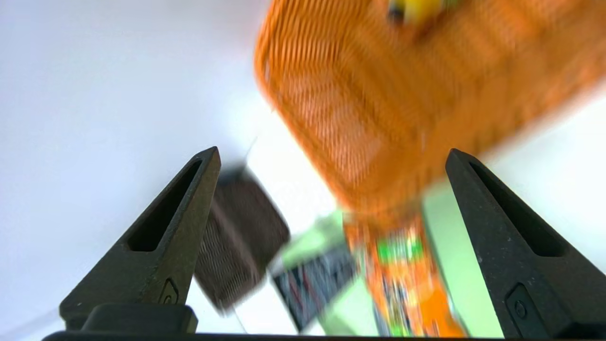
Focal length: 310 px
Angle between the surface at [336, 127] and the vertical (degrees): 16
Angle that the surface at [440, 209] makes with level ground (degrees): 1
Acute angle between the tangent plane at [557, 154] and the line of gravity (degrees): 90
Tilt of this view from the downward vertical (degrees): 52
